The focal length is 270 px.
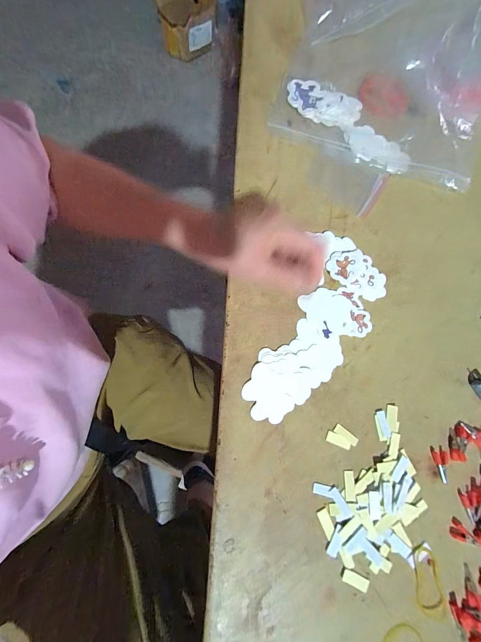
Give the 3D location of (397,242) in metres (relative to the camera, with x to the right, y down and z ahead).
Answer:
(0.215, -0.107, 0.370)

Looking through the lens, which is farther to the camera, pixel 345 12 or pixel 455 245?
pixel 345 12

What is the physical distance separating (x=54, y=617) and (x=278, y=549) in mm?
296

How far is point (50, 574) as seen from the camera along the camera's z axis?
0.353 m

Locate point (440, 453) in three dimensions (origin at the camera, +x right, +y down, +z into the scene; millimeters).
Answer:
(226, 149, 304)

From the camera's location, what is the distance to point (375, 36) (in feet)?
1.410

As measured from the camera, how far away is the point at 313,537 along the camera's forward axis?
0.901 ft

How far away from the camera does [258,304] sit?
328 millimetres

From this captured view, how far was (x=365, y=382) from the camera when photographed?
320 millimetres

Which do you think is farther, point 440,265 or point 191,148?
point 191,148

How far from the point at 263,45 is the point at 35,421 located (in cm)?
59.6

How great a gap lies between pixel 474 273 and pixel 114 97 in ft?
5.496

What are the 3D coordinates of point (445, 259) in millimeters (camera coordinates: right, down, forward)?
(283, -84, 372)

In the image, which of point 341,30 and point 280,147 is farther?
point 341,30

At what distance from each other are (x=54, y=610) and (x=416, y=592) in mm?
414

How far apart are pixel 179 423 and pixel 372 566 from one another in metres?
0.266

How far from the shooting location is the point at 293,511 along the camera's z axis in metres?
0.279

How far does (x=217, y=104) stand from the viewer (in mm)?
1243

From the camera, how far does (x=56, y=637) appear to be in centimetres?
31.3

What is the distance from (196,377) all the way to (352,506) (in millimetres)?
240

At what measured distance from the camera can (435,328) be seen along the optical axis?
34.5 centimetres

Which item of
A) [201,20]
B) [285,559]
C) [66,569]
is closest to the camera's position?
[285,559]

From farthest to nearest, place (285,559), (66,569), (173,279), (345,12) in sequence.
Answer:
1. (173,279)
2. (345,12)
3. (66,569)
4. (285,559)
